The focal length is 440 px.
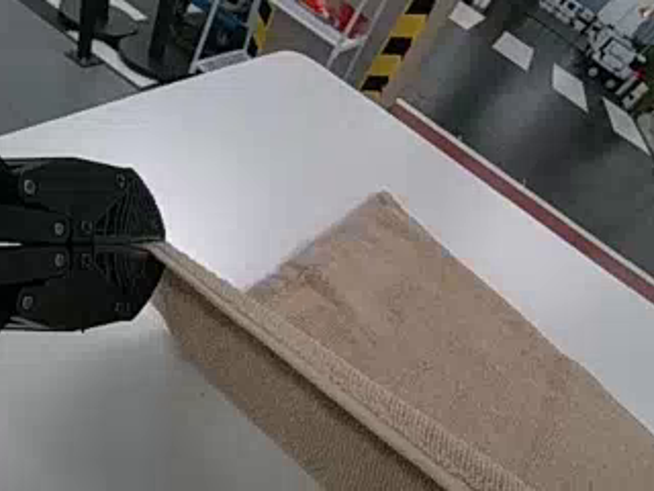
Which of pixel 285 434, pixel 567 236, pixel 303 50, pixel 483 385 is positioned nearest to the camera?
pixel 285 434

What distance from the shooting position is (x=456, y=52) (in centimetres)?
480.2

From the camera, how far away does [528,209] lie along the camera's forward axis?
2.731 meters

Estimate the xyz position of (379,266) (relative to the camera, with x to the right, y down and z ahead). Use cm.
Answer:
(3.9, 1.6, 33.8)

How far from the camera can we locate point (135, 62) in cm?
175.9

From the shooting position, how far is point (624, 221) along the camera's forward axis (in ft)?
11.335

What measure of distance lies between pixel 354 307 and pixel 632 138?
7.141 meters

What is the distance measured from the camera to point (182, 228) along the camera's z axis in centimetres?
27.8

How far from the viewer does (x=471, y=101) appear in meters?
3.765

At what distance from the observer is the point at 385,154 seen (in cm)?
46.7

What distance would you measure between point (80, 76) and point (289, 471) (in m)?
1.817

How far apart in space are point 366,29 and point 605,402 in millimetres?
1825

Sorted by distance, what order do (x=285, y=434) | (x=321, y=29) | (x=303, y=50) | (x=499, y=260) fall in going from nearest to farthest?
(x=285, y=434) → (x=499, y=260) → (x=321, y=29) → (x=303, y=50)

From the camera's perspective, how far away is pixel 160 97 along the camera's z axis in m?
0.358

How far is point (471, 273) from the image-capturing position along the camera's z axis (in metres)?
0.384

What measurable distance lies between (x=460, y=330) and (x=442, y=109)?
3.229 metres

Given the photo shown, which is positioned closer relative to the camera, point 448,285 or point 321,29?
point 448,285

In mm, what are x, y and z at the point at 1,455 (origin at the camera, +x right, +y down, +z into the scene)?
(-127, 82, 166)

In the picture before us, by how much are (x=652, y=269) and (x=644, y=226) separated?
740mm

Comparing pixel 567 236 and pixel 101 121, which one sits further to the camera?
pixel 567 236

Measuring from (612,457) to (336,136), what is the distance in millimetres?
345

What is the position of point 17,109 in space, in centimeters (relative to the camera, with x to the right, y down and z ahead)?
(-98.9, -43.5, 136.3)
